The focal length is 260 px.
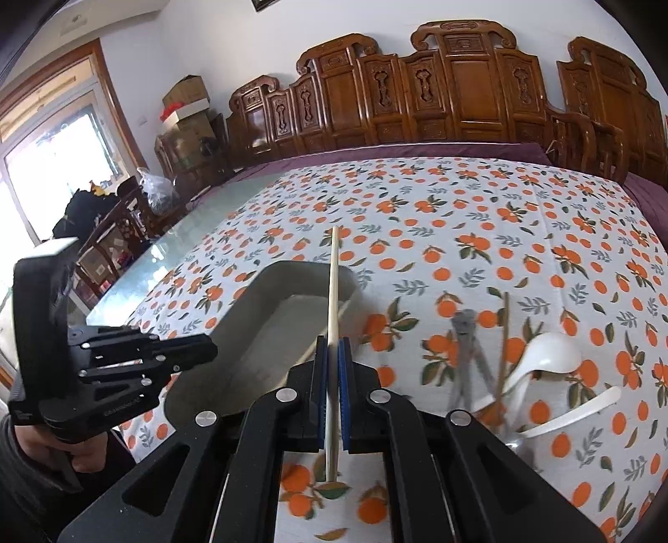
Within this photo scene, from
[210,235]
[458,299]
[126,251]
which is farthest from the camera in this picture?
[126,251]

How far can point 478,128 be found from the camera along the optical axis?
0.875 m

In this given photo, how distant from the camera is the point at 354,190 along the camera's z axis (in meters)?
0.514

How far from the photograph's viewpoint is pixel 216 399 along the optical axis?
0.228m

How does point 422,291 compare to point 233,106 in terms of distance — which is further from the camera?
point 233,106

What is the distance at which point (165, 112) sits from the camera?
4.664ft

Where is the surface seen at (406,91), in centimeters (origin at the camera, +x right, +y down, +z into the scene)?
(35.9, -92.5, 96.3)

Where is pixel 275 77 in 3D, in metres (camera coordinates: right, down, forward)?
(-0.374, -1.331, 1.259)

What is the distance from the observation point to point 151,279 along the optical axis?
1.725ft

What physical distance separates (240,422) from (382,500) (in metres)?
0.140

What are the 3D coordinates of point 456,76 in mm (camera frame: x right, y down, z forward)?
(569, -939, 790)

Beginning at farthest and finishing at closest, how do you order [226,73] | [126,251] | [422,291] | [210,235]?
[226,73] > [126,251] > [210,235] > [422,291]

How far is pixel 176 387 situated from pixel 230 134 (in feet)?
6.876

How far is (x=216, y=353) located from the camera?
18.5 centimetres

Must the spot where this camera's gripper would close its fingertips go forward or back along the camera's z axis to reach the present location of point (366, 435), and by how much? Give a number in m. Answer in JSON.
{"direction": "back", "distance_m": 0.063}

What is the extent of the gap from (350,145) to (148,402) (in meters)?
1.446

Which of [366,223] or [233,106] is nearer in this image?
[366,223]

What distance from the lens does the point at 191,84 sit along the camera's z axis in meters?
1.418

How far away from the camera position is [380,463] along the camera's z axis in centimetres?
15.3

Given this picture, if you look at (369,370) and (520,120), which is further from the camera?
(520,120)

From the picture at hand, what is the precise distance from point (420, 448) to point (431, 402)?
145 millimetres

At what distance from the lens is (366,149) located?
1.145 metres

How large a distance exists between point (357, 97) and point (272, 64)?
702 millimetres

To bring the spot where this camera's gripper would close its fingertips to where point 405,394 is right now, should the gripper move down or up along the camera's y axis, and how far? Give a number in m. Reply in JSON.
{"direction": "down", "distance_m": 0.055}

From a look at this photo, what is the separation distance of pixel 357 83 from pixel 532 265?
4.327ft

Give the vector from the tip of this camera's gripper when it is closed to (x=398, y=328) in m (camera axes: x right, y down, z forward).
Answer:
(0.062, 0.008, 0.111)

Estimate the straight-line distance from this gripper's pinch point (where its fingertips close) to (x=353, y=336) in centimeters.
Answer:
10.4
